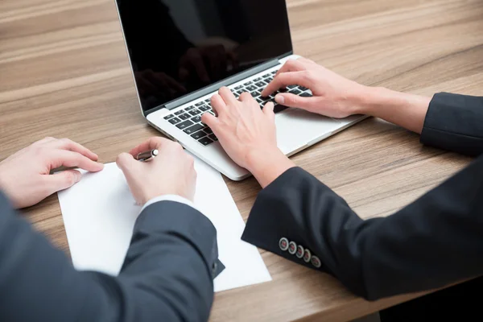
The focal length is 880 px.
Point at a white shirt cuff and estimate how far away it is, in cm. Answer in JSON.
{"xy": [169, 199], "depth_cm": 117.1}
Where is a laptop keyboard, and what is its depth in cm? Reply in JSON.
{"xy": [200, 108], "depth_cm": 140.5}
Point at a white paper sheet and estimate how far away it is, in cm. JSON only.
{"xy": [118, 214], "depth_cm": 123.2}
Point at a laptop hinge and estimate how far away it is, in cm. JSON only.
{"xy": [216, 86], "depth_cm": 145.3}
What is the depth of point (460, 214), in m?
1.061
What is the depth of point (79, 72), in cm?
157.1
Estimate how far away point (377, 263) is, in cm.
109.8
